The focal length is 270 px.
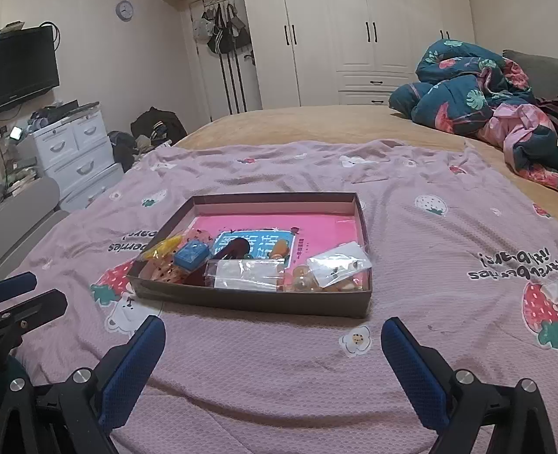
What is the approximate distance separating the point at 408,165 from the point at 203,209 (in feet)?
1.59

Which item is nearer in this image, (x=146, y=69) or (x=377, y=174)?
(x=377, y=174)

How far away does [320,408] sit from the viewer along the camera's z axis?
0.597ft

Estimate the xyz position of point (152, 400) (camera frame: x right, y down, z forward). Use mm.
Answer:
(-122, 164, 195)

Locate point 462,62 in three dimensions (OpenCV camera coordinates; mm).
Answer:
(879, -808, 873)

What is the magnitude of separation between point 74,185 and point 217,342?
4.845 ft

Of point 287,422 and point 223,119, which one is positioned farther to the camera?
point 223,119

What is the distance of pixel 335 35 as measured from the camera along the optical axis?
2.09 meters

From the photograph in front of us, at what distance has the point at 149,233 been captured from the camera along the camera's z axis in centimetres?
44.3

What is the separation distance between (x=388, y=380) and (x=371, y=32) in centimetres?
285.6

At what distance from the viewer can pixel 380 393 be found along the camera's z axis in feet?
0.60

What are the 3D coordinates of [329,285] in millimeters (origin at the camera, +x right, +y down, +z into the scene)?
(53, 61, 269)

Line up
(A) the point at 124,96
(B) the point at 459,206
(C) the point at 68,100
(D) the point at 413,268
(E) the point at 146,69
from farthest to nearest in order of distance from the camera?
1. (E) the point at 146,69
2. (A) the point at 124,96
3. (C) the point at 68,100
4. (B) the point at 459,206
5. (D) the point at 413,268

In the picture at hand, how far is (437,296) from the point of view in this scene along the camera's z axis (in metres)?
0.26

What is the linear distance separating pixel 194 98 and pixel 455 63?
121.92 inches

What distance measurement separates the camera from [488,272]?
0.913ft

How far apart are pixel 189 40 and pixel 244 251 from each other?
11.732 feet

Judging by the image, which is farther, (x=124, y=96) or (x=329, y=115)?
(x=124, y=96)

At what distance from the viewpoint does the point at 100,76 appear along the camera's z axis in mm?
1572

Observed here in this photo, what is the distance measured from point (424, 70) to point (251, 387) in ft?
5.05

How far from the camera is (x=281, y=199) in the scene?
464mm

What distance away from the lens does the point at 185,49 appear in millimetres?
2756

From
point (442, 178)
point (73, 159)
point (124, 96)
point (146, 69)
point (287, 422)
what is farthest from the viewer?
point (146, 69)
